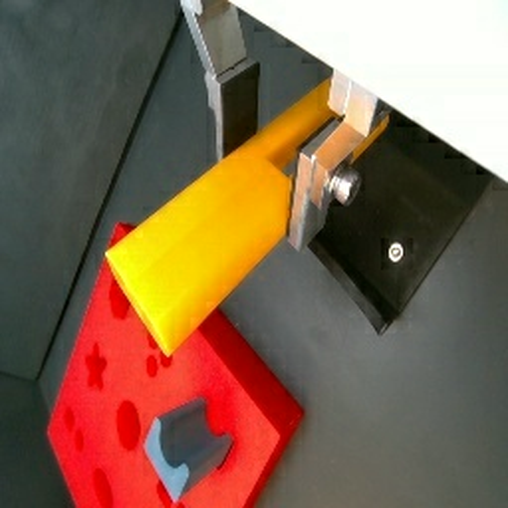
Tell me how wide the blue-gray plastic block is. Edge to edge, the blue-gray plastic block spans 48 millimetres.
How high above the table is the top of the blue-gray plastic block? The top of the blue-gray plastic block is 100 millimetres above the table.
